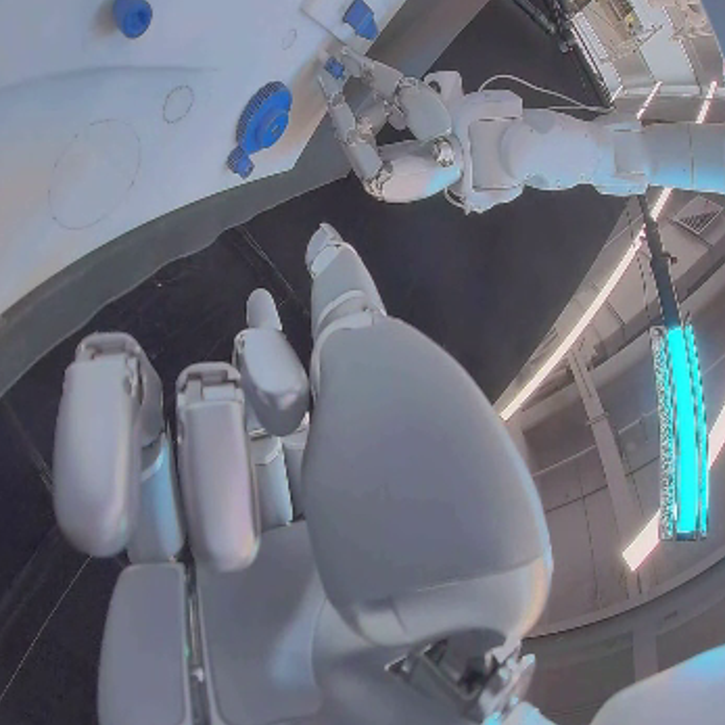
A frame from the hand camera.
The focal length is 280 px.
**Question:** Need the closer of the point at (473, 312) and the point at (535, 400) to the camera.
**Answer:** point at (473, 312)

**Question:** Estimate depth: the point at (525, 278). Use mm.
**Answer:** 993

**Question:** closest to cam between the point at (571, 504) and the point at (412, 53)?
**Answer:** point at (412, 53)

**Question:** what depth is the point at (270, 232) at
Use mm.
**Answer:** 865

